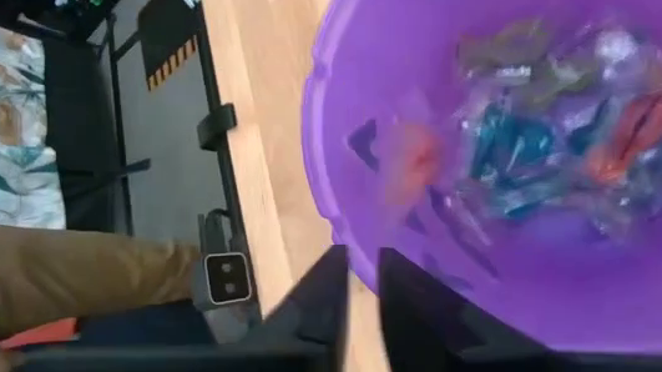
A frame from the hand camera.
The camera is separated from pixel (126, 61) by two hundred twenty-three centimetres.
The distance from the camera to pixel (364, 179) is twenty centimetres.
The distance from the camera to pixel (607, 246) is twenty-one centimetres.
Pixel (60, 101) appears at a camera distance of two hundred five centimetres.
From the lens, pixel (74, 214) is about one hundred eighty-five centimetres away.
